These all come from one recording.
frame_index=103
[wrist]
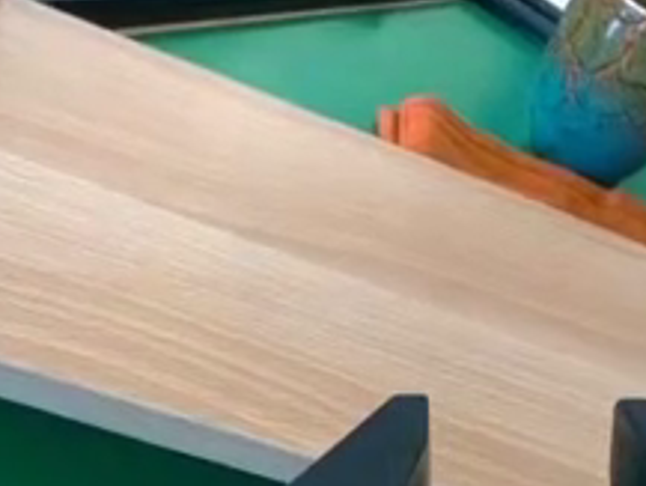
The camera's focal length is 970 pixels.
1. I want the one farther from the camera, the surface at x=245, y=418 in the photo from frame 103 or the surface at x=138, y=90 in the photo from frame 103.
The surface at x=138, y=90 in the photo from frame 103.
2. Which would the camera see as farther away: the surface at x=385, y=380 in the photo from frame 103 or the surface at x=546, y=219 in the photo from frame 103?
The surface at x=546, y=219 in the photo from frame 103.
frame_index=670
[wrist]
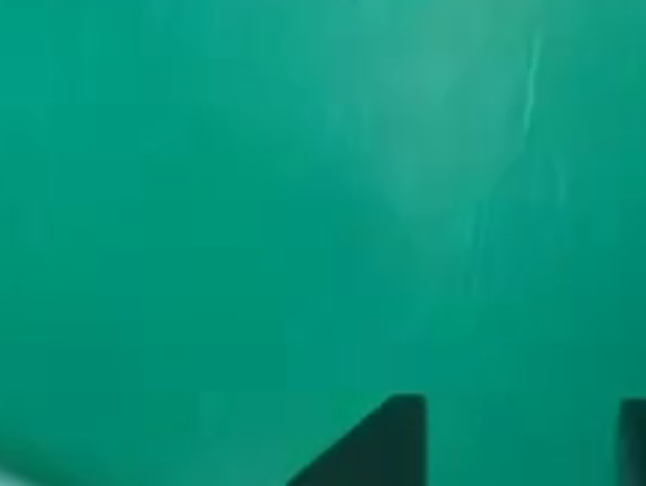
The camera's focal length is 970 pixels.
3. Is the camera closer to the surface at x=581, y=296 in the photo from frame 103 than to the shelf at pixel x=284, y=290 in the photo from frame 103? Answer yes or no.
No.
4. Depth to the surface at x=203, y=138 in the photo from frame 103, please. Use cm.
Approx. 38.2 centimetres.
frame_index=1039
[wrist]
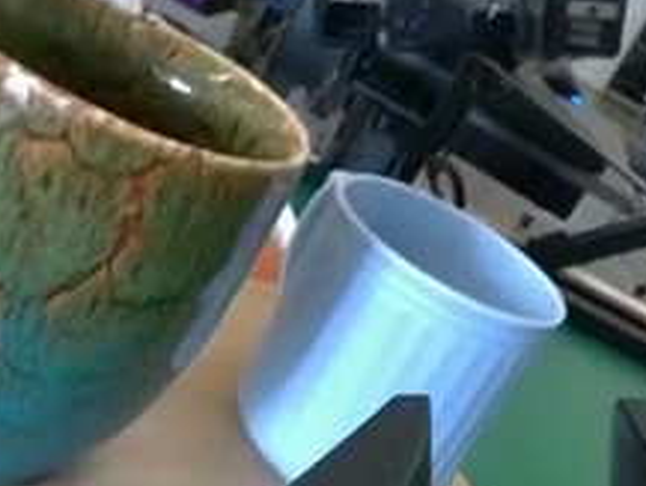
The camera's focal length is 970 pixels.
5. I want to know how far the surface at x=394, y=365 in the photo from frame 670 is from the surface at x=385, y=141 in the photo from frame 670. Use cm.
Approx. 6.9 centimetres.
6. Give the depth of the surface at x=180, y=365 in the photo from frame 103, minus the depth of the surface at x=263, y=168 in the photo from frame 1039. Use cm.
4.4 centimetres.
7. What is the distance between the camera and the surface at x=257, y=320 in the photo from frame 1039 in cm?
Approx. 43.5 centimetres.
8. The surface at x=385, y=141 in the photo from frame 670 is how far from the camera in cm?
Approx. 29.8 centimetres.
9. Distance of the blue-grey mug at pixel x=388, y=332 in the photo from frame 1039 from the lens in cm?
Approx. 30.3 centimetres.
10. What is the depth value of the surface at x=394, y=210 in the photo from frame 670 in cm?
Approx. 29.8 centimetres.
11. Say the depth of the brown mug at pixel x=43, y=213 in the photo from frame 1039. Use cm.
Approx. 22.5 centimetres.
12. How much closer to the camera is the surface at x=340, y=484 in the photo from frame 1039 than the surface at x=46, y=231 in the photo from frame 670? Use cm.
20.4 centimetres.
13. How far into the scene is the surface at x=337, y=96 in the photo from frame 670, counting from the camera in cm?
Approx. 29.6 centimetres.
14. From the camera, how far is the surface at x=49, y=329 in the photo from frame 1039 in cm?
Approx. 23.9 centimetres.
